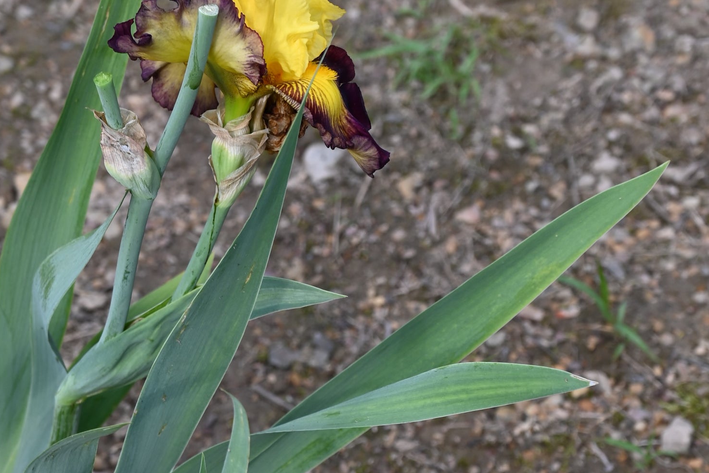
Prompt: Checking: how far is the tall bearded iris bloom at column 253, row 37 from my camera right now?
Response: 65.8 centimetres.

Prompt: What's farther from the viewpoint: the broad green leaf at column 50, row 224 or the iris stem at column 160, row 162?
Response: The broad green leaf.

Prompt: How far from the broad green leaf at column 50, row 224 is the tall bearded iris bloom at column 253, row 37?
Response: 22.2 centimetres.

